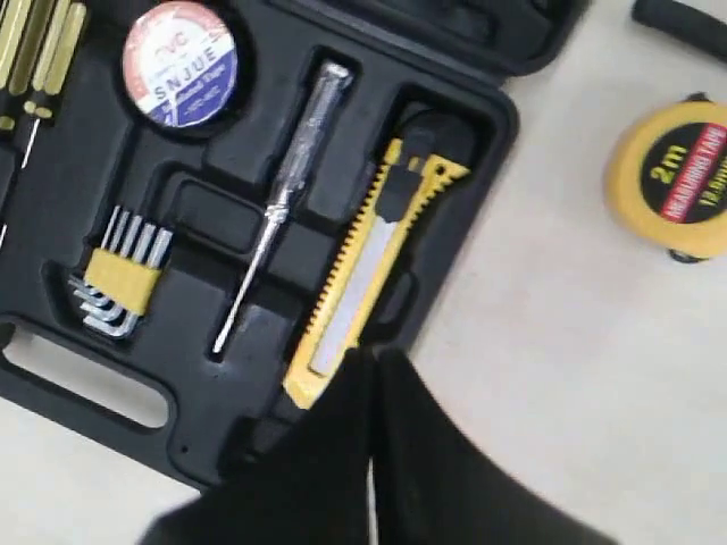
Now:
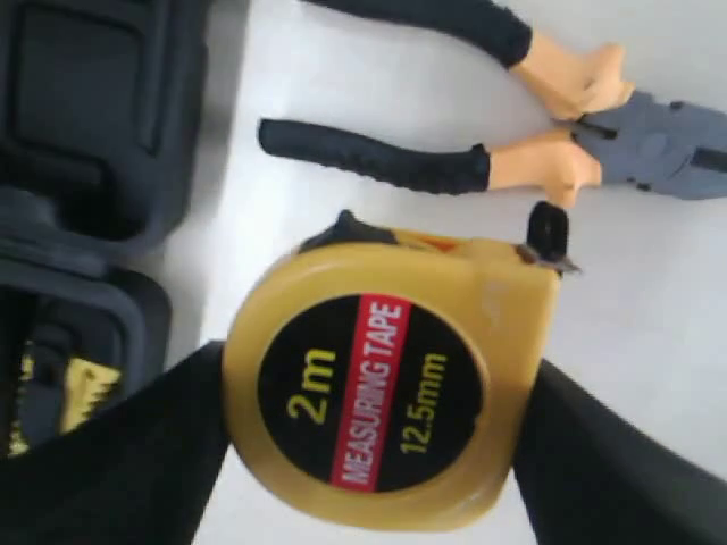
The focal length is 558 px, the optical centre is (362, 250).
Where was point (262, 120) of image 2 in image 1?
out of view
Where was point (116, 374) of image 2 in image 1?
[464, 170]
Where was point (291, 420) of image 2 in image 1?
on the gripper
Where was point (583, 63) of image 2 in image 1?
out of view
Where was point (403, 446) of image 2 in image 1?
moved
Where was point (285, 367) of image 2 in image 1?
moved
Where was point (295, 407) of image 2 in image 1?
on the gripper
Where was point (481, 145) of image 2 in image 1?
out of view
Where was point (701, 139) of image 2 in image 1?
out of view
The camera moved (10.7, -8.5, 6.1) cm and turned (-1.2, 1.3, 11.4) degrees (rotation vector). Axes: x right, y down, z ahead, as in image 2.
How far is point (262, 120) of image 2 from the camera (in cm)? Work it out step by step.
Match in image 1: out of view, so can't triangulate
Depth by eye ≈ 15.9 cm
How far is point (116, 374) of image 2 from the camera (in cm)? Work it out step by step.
Match in image 1: (464, 170)
Lens distortion: small
Without the rotation = (464, 170) rotated by (1.2, -1.3, -11.4) degrees = (432, 141)
Disparity in x = 432 - 116 = 316 px
Pixels from centre = 432 - 362 = 70 px
Depth = (focal length * move right - pixels from centre * move ahead) / disparity = (558 * 10.7 - 70 * 6.1) / 316 = (5970.6 - 427) / 316 = 5543.6 / 316 = 17.5 cm
